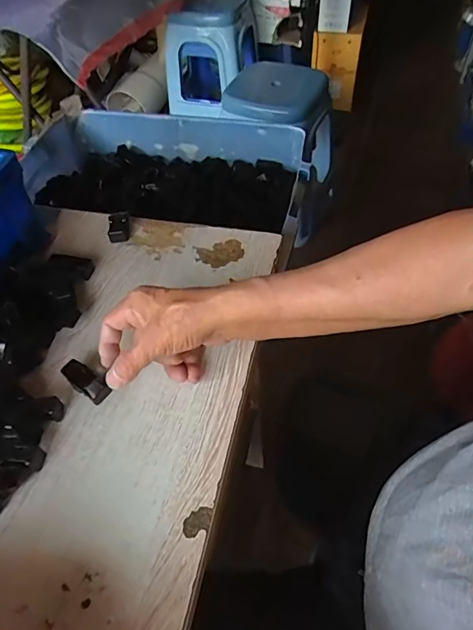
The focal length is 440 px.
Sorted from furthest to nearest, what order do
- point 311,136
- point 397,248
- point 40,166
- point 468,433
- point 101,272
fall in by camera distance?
point 311,136 → point 40,166 → point 101,272 → point 468,433 → point 397,248

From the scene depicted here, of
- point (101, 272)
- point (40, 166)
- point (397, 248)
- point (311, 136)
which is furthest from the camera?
point (311, 136)

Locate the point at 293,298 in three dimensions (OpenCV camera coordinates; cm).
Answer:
(4.8, -1.4, 37.3)

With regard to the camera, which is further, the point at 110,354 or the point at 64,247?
the point at 64,247

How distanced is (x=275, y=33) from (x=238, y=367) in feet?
5.987

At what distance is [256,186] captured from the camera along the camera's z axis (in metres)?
0.824

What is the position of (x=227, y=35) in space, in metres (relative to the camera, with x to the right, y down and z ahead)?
(-0.034, -1.005, 1.562)

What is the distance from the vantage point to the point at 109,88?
193.6cm

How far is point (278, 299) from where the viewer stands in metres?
0.375

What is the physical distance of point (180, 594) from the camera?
1.114 feet

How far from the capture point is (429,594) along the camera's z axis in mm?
314

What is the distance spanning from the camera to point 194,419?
0.419 meters

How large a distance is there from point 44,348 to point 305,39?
170.3 centimetres

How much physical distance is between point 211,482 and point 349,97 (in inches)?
84.55

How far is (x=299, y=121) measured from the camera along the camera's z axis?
1330 mm

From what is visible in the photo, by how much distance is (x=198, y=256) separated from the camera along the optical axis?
543mm

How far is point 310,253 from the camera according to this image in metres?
1.671

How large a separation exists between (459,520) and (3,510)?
362mm

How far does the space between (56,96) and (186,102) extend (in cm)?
51.7

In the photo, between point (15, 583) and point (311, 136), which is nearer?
point (15, 583)

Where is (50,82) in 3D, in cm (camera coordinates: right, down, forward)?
(-72.7, -91.2, 171.3)

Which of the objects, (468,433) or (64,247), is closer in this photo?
(468,433)

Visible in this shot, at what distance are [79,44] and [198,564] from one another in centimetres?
126.2
